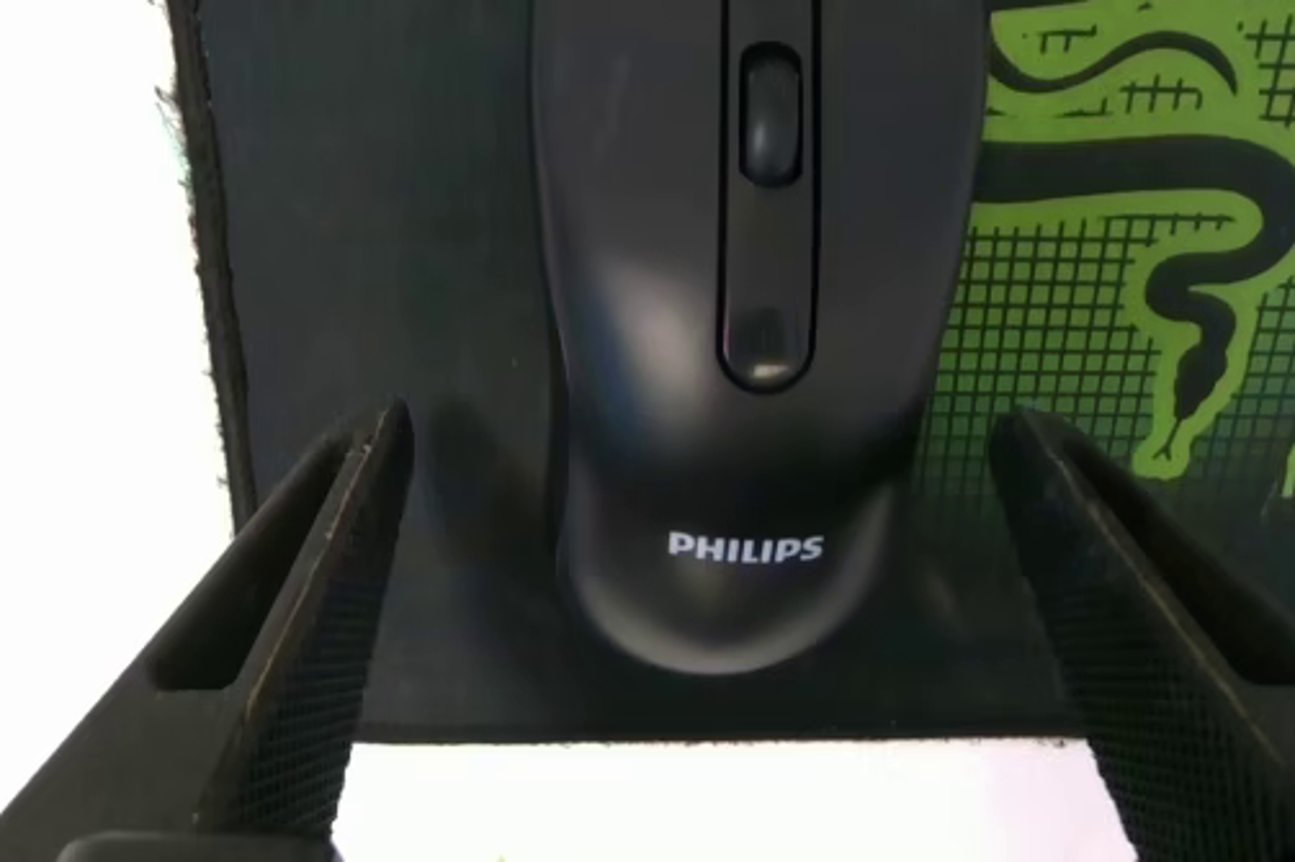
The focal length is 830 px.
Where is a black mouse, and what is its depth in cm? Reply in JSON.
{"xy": [758, 127], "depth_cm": 9.4}
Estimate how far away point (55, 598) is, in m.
0.147
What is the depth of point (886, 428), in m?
0.106
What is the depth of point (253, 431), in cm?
13.8
